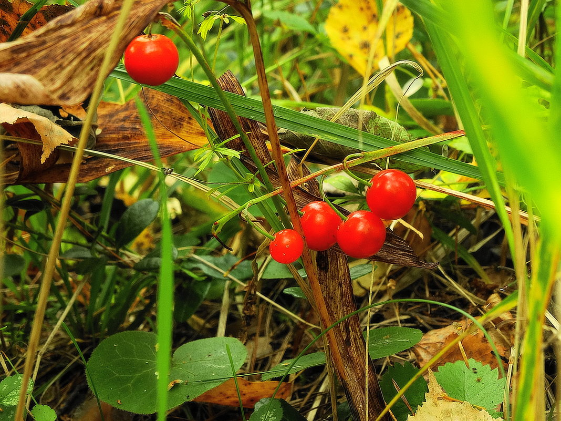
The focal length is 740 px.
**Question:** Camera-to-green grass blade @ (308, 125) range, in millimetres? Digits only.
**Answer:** 133

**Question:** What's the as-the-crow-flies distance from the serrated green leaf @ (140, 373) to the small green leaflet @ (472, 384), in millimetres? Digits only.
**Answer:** 64

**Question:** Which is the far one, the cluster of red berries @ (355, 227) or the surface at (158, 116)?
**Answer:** surface at (158, 116)

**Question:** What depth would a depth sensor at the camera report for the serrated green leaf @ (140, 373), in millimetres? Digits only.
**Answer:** 148

